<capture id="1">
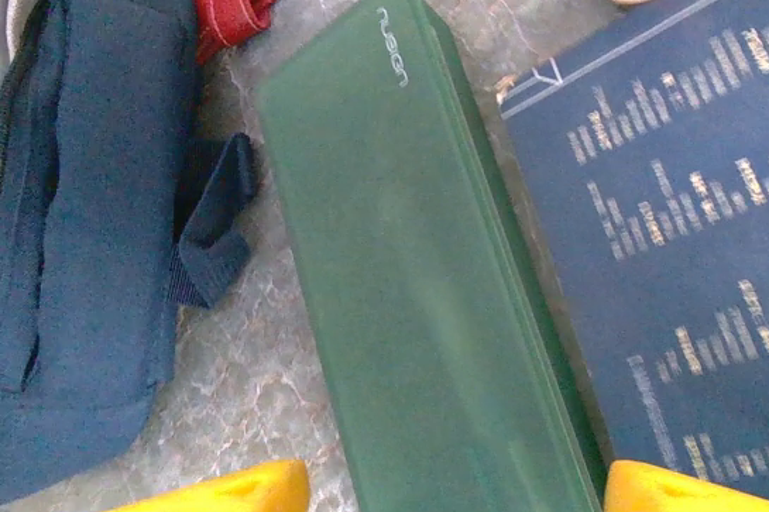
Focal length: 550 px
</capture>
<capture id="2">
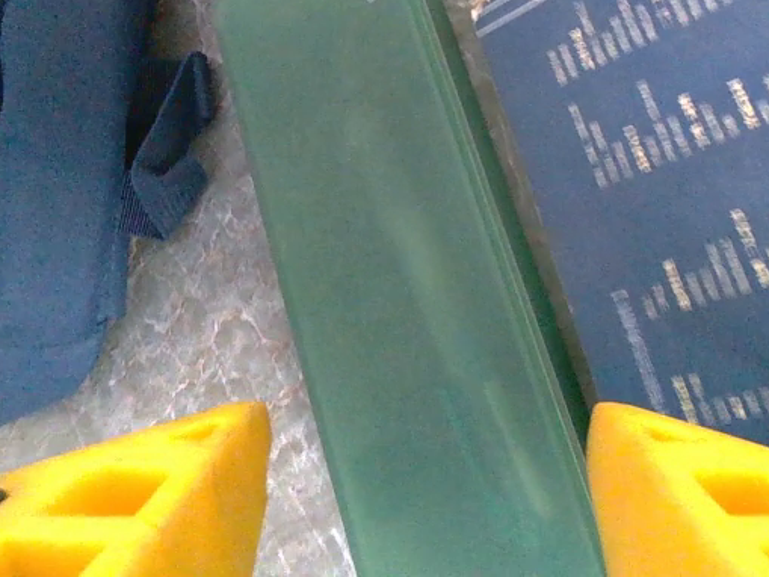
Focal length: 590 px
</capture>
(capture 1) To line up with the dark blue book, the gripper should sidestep right.
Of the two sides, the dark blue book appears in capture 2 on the right.
